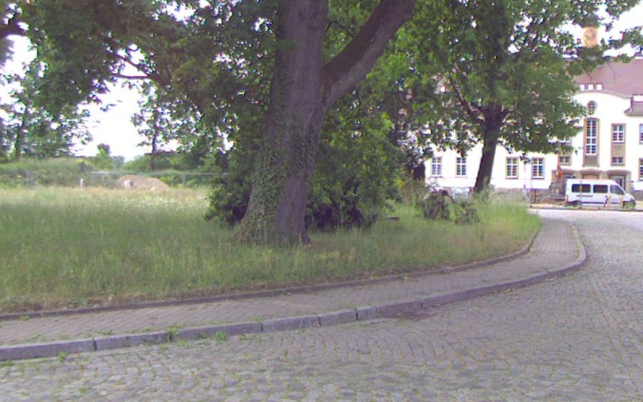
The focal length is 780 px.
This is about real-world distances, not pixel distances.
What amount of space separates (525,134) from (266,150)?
91.1 ft

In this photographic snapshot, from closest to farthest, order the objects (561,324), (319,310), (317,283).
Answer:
(561,324) → (319,310) → (317,283)

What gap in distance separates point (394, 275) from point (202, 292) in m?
3.59

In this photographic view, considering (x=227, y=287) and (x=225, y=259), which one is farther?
(x=225, y=259)

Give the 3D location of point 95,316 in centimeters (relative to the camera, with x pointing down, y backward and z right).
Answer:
(122, -872, -250)

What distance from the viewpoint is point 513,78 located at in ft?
123

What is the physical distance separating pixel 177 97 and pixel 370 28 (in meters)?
4.43

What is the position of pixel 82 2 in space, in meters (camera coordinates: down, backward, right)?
(-2.12, -8.65, -2.65)

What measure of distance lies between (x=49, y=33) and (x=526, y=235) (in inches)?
610

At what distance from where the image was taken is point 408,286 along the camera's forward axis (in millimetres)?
11324

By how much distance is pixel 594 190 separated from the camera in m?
61.3

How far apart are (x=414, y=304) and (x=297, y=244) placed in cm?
416

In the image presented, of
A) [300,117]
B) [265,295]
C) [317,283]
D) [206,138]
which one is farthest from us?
[206,138]

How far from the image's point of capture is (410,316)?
9839mm

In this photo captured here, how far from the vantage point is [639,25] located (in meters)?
35.9

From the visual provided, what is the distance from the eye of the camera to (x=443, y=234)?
1851cm

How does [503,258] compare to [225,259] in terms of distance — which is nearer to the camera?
[225,259]

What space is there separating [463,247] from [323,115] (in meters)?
4.49

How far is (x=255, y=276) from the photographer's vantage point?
11.1 m

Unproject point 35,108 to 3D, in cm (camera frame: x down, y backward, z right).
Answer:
(-97, -854, -312)

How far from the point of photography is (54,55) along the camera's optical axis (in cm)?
871

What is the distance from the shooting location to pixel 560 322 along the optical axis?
353 inches

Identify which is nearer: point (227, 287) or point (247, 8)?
point (227, 287)
